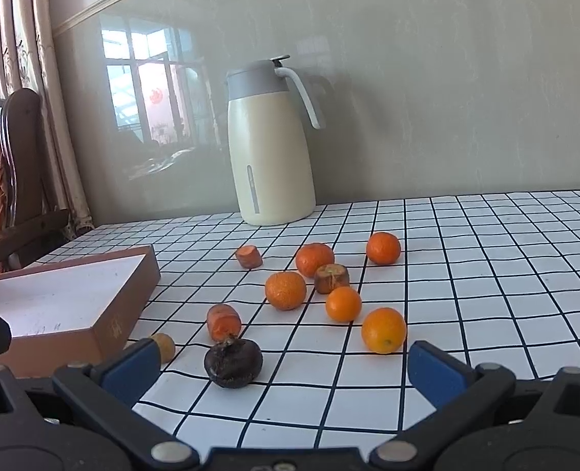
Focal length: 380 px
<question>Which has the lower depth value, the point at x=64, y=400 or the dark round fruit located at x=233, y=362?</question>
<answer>the point at x=64, y=400</answer>
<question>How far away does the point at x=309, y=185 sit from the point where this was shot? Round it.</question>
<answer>about 0.65 meters</answer>
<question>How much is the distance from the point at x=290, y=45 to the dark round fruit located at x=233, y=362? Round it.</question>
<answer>about 0.60 meters</answer>
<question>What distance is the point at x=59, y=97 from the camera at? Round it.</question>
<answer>about 0.80 meters</answer>
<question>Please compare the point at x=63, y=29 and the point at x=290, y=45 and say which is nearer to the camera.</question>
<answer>the point at x=290, y=45</answer>
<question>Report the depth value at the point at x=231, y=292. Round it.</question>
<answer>about 0.42 meters</answer>
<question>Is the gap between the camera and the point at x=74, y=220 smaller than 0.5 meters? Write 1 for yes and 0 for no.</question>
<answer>0</answer>
